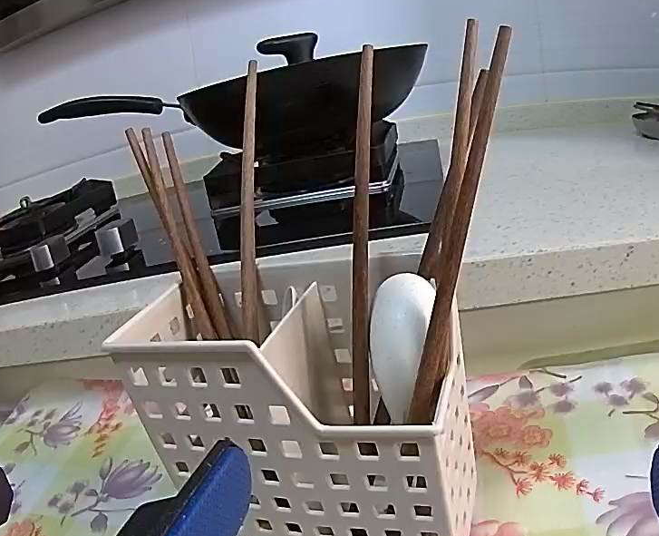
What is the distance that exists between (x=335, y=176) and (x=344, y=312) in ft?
1.150

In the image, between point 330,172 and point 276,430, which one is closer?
point 276,430

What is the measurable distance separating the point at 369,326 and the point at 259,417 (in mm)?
64

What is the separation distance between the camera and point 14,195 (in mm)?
1123

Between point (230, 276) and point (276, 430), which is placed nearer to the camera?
point (276, 430)

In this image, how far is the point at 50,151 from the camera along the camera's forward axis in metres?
1.069

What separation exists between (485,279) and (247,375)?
0.723 ft

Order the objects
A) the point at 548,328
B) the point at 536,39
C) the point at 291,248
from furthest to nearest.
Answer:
the point at 536,39, the point at 291,248, the point at 548,328

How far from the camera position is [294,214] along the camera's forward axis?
59.5cm

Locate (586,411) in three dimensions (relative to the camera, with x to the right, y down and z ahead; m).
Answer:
(0.169, 0.096, 0.337)

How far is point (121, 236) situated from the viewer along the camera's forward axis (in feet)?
1.830

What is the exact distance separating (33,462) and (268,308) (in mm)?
310

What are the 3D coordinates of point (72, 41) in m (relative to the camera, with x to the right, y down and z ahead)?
(-0.536, -0.446, 0.975)

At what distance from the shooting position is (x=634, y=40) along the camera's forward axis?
0.815m

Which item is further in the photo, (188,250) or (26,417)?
(26,417)

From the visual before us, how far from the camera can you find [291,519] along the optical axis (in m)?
0.249

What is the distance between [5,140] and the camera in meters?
1.077

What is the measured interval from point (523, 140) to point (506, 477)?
24.15 inches

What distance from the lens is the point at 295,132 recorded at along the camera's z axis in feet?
2.010

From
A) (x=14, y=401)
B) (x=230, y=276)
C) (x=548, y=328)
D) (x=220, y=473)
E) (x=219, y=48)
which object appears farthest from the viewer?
(x=219, y=48)

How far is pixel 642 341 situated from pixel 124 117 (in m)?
0.969

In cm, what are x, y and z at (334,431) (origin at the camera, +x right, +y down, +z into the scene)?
(0.0, 6.3, 21.1)

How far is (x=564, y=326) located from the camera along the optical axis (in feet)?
1.305
